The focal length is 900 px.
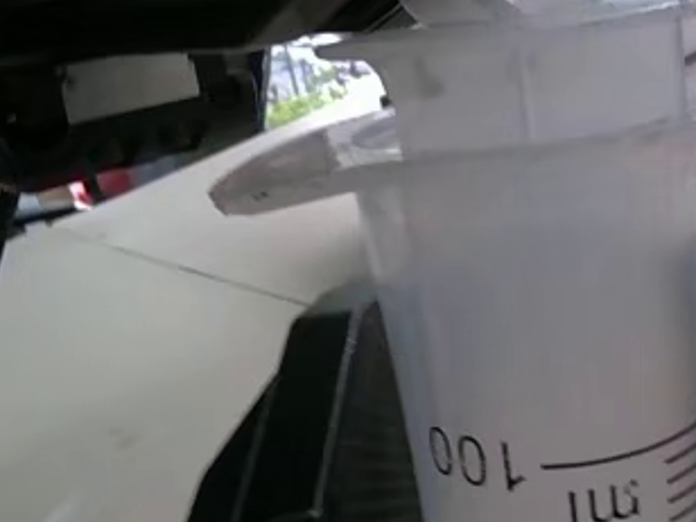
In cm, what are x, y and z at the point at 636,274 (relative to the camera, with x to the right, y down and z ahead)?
(2.5, 0.1, 7.7)

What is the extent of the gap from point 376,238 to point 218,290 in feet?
1.400

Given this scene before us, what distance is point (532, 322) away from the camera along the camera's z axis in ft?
0.256

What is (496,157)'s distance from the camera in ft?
0.246

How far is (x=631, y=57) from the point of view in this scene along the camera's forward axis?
0.241 ft

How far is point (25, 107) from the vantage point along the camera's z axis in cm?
10.2

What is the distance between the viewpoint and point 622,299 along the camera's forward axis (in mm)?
77

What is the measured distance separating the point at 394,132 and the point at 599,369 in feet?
0.096

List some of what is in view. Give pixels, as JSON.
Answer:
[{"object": "large clear plastic syringe", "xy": [541, 385]}]

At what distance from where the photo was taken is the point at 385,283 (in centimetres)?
8.7

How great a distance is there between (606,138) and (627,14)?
1.1cm

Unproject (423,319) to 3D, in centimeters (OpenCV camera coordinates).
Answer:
(0.7, 0.5, 8.3)

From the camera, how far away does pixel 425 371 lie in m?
0.084

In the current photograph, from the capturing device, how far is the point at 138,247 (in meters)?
0.593
